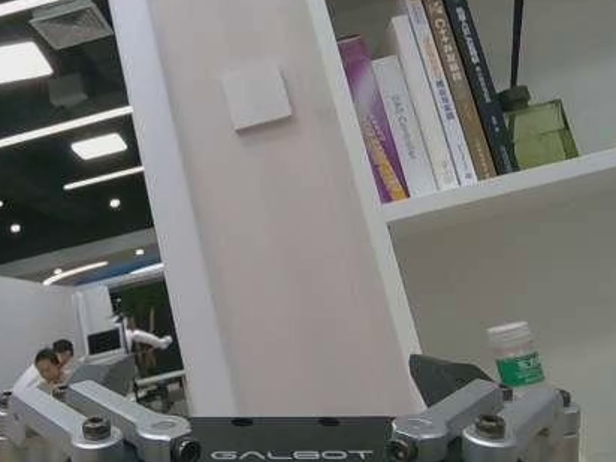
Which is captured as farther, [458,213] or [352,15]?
[352,15]

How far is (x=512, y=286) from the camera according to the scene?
32.02 inches

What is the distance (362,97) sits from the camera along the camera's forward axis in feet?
2.157

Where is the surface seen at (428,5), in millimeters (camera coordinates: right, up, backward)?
(132, 251, -669)

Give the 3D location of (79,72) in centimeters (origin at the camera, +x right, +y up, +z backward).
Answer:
(-209.3, 146.0, -519.6)

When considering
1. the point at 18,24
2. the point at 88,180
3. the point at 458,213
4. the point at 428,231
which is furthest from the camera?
the point at 88,180

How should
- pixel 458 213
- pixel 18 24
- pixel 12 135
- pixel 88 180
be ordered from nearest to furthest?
pixel 458 213 < pixel 18 24 < pixel 12 135 < pixel 88 180

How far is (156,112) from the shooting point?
833 millimetres

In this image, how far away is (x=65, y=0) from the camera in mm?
3998

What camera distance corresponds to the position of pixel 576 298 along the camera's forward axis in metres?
0.814

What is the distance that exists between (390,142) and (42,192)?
6352mm

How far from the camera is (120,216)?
20.424 feet

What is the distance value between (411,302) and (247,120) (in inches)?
13.40

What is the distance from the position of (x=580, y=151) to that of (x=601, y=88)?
0.095m

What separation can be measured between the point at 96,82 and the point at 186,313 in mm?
5298

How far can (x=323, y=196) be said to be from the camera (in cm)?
83.0

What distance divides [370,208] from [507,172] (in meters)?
0.168

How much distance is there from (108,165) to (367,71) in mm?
6133

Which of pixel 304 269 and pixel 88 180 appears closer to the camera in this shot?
pixel 304 269

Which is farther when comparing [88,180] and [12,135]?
[88,180]

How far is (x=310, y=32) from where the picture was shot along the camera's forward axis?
0.851 meters

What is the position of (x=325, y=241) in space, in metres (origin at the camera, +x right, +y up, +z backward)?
(0.022, -0.014, -0.821)

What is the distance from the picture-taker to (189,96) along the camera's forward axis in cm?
84.7
